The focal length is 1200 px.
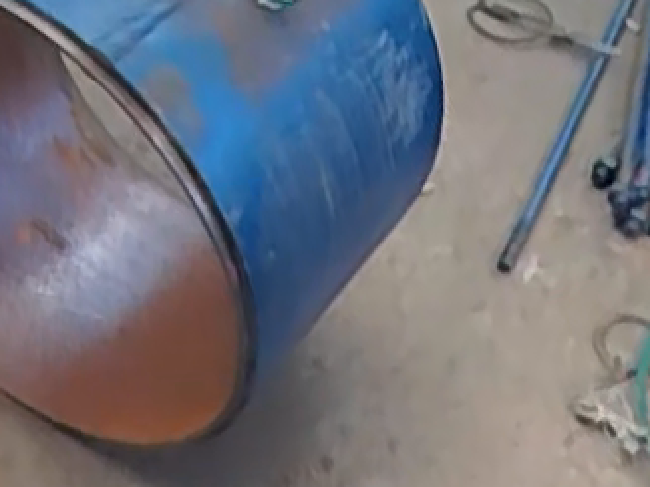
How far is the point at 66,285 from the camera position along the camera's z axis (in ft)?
3.39

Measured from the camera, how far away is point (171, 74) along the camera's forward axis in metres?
0.69

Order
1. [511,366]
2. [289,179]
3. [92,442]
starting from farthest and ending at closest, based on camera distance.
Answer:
[511,366] → [92,442] → [289,179]

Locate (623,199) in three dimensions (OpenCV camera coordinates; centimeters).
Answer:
(29.5, -4.3, 124.0)

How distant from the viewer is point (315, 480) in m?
0.98

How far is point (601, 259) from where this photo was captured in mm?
1209

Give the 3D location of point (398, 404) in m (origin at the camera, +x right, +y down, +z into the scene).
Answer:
(0.063, 0.139, 1.041)

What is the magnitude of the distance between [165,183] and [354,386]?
0.27 m

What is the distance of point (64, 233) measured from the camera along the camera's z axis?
1040 mm

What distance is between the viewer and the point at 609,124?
4.438 ft

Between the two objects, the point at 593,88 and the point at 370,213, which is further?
the point at 593,88

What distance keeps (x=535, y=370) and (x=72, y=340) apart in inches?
16.52

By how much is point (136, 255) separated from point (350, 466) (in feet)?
0.89

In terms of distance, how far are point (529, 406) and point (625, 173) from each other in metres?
0.30

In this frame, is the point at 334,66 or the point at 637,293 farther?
the point at 637,293

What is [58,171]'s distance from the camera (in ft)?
3.44

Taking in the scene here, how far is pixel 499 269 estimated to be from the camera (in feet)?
3.90

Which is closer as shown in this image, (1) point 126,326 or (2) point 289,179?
(2) point 289,179

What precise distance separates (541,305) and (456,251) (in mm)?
95

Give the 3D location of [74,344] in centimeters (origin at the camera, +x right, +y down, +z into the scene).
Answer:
(-21.6, 8.8, 101.6)

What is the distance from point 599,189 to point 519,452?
330 mm

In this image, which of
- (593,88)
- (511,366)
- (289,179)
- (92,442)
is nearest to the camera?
(289,179)

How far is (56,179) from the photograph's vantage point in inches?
41.17
